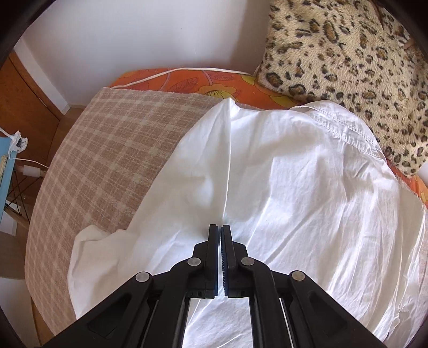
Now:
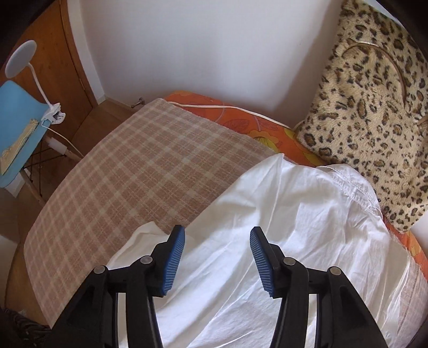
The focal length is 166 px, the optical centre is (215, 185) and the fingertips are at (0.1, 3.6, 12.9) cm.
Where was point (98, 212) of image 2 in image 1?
[62, 227]
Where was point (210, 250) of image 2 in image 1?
[151, 248]
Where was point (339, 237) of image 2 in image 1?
[337, 194]
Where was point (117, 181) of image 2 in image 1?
[71, 188]
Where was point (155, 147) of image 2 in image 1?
[100, 138]
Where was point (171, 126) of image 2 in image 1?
[114, 111]
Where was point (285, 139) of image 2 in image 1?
[244, 86]
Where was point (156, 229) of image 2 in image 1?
[95, 233]
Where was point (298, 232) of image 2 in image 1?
[277, 198]
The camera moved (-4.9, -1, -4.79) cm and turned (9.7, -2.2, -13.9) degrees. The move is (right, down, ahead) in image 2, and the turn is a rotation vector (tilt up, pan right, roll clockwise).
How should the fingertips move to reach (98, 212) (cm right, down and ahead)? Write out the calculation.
Same point in image 1: (62, 227)
Lens distortion: too large to triangulate
Depth ≈ 21.0 cm
Right of the camera ≈ -18.5 cm
Down from the camera ≈ 4.3 cm
From the fingertips = (right, down, depth) - fingertips = (-18.5, 4.3, 21.0) - (0.1, 3.6, 12.9) = (-18.6, 0.7, 8.1) cm
Would closing now pinch that exact spot? no
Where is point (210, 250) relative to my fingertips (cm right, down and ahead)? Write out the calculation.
Same point in image 1: (151, 248)
Lens distortion: too large to triangulate
Depth ≈ 16.0 cm
Right of the camera ≈ -0.6 cm
Down from the camera ≈ 6.7 cm
From the fingertips = (right, down, depth) - fingertips = (-0.6, 6.7, 16.0) - (0.1, 3.6, 12.9) = (-0.7, 3.1, 3.1) cm
Would closing now pinch that exact spot? no
